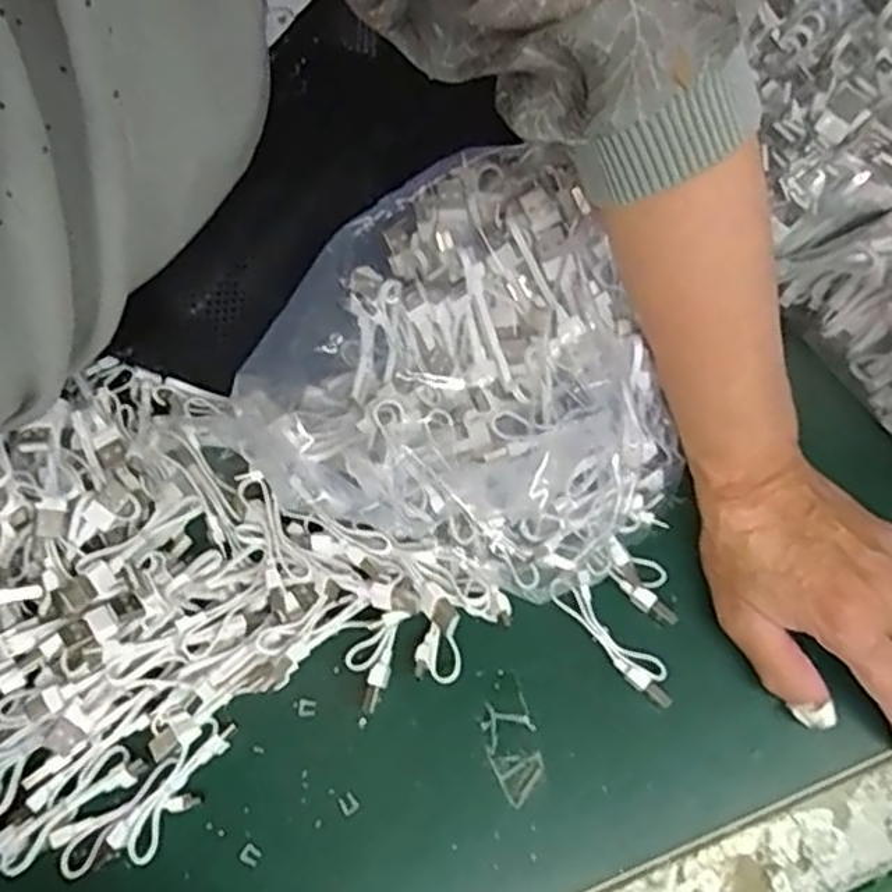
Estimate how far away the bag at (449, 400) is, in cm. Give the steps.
Edges: (553, 150), (296, 513)
Real size: about 19.8 cm
Size in pixels = sqrt((553 - 296)^2 + (513 - 150)^2) = 445 px
Focal length: about 810 px
Depth = focal length * real size / size in pixels = 810 * 19.8 / 445 = 36.0 cm
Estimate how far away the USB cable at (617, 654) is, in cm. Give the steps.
Edges: (559, 598), (666, 708)
Real size: about 7.1 cm
Size in pixels = sqrt((666 - 559)^2 + (708 - 598)^2) = 153 px
Depth = focal length * real size / size in pixels = 810 * 7.1 / 153 = 37.6 cm
